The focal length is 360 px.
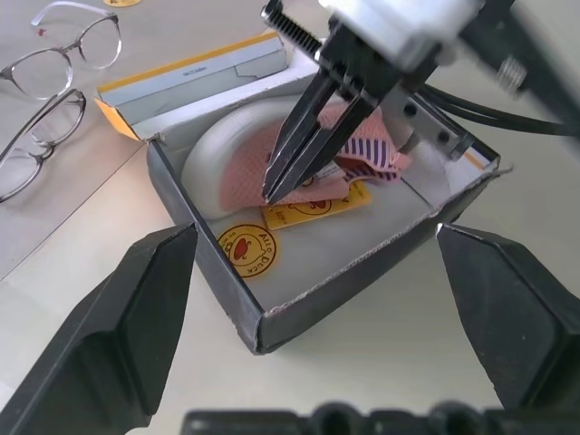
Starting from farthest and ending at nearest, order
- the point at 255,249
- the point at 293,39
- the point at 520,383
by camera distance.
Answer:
the point at 255,249 > the point at 293,39 > the point at 520,383

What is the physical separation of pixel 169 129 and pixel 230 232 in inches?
2.95

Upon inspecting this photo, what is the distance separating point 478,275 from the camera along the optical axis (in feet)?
0.268

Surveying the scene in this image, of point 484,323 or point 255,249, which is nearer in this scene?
point 484,323

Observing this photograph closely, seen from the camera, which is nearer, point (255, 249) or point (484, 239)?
point (484, 239)

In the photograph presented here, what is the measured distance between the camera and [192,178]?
0.700ft

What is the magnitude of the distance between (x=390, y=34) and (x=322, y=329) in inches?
6.01

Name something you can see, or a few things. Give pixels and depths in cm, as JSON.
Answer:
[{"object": "striped paper tag", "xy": [368, 149], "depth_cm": 25.1}]

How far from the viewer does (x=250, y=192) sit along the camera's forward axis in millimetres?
230

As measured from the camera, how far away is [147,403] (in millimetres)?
69

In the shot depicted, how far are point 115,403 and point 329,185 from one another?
199mm

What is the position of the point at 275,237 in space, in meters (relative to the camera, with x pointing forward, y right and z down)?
(0.236, -0.010, 0.013)

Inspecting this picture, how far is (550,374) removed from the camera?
62 millimetres

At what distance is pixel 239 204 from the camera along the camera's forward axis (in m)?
0.232

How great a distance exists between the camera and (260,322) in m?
0.140

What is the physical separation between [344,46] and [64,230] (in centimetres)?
19.7

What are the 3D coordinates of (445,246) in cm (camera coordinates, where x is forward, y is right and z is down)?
(10.2, 4.5, 0.8)

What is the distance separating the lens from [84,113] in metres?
0.274
